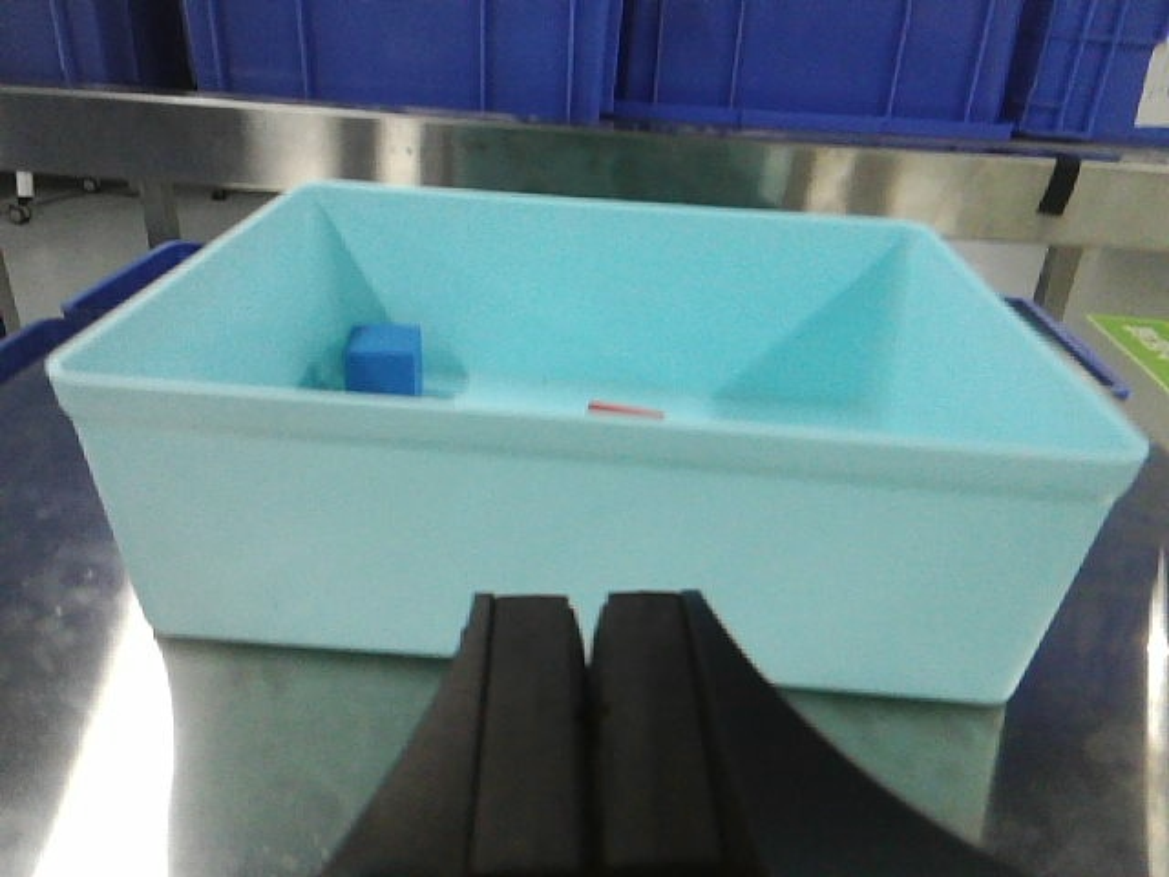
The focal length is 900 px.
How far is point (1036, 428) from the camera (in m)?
0.313
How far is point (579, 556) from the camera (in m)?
0.282
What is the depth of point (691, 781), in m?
0.078
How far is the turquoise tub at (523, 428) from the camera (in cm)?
25.7
